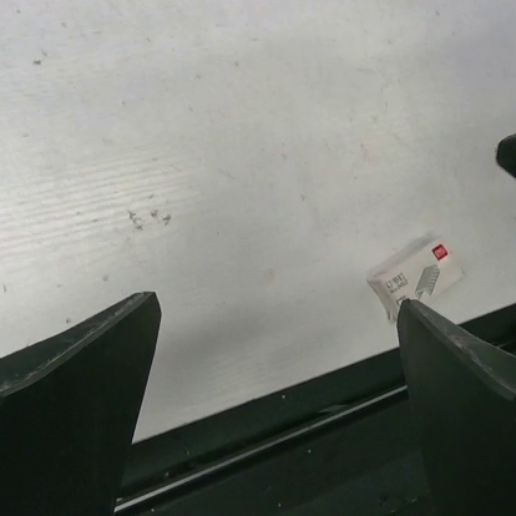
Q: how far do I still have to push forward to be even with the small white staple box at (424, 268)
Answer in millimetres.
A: about 102 mm
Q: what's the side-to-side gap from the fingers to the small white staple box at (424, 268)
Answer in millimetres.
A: 84 mm right
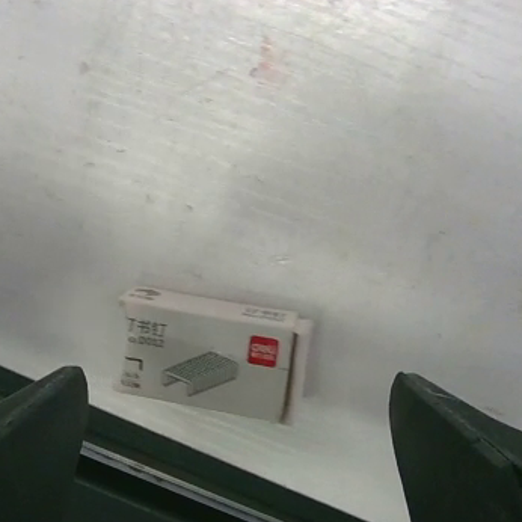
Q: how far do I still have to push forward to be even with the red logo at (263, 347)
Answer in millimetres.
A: about 18 mm
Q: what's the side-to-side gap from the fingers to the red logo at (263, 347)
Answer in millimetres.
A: 7 mm right
